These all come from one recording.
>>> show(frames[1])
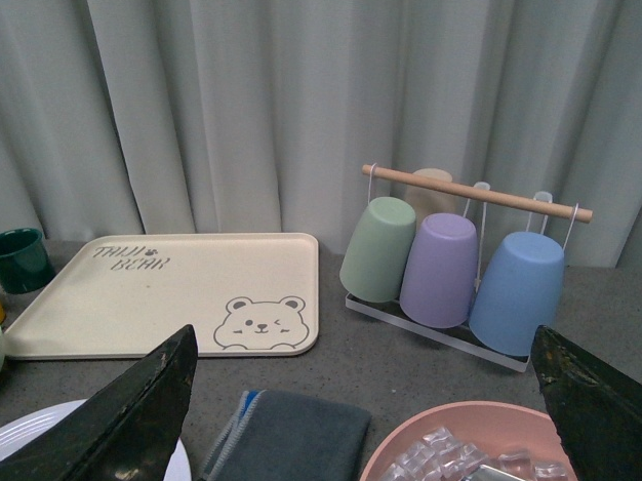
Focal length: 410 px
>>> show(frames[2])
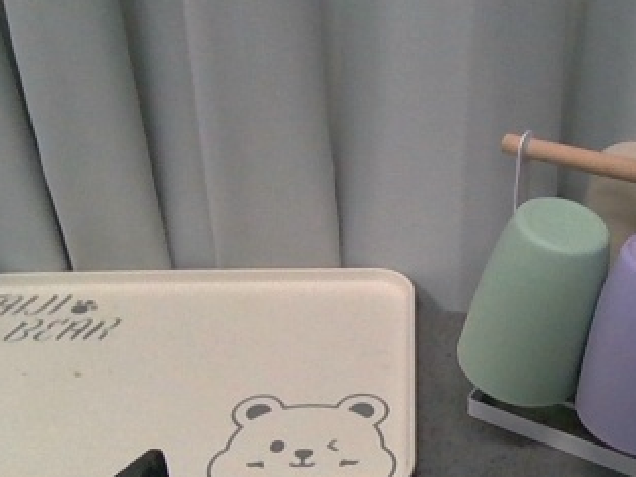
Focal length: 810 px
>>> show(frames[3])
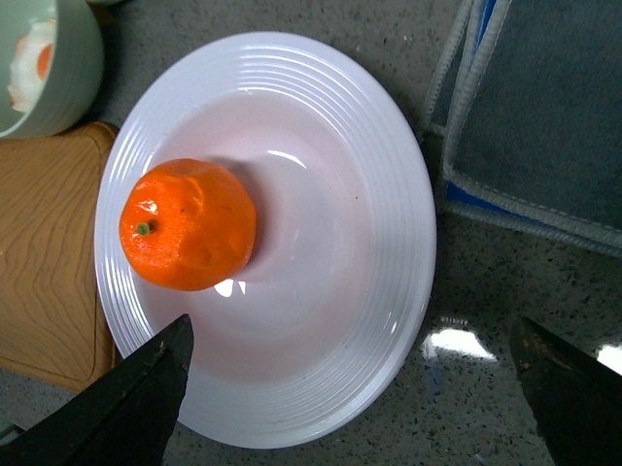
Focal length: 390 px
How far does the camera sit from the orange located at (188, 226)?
The camera is 0.187m from the orange located at (188, 226).
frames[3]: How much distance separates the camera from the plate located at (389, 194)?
Somewhere near 0.170m.
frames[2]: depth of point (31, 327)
Estimated at 0.665m.
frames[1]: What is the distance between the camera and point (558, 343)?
Somewhere near 0.091m.
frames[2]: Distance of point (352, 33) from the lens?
Close to 0.593m.
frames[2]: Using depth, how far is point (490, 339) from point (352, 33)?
~0.260m
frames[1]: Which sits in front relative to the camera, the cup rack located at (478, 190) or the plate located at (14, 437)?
The plate, it seems.
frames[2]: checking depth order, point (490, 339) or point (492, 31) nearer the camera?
Point (490, 339) is the nearer one.
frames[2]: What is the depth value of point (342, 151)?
Depth: 0.640m.
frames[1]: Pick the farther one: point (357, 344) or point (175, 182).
It would be point (175, 182).
